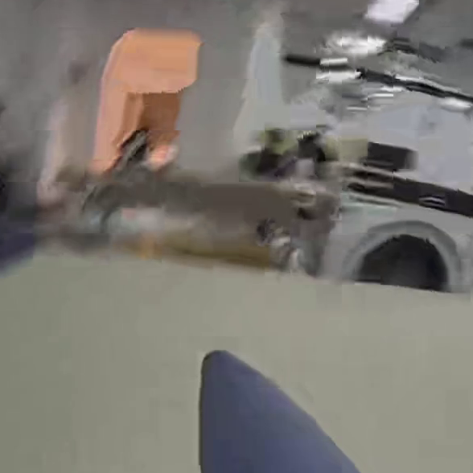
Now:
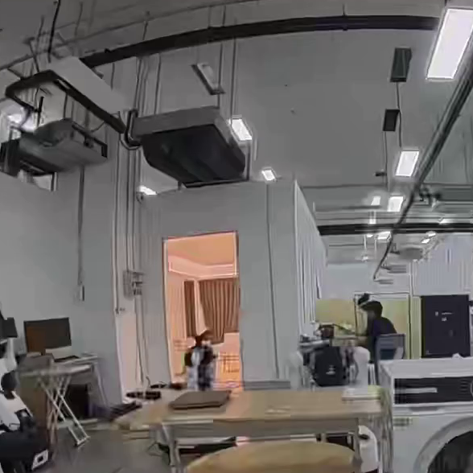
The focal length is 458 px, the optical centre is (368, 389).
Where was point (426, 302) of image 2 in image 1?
[373, 149]
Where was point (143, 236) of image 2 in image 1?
[99, 29]
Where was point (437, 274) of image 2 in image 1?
[387, 127]
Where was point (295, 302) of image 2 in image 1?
[241, 125]
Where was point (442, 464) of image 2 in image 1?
[370, 266]
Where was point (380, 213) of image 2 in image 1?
[349, 54]
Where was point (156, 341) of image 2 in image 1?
[88, 136]
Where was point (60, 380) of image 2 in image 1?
out of view
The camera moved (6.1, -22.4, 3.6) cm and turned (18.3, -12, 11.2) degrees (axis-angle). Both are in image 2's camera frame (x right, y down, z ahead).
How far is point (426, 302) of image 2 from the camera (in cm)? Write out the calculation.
Same point in image 1: (373, 149)
Lens distortion: too large to triangulate
Estimated depth ≈ 783.1 cm
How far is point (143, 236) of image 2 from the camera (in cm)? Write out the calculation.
Same point in image 1: (99, 29)
Lens distortion: too large to triangulate
Estimated depth ≈ 581.7 cm
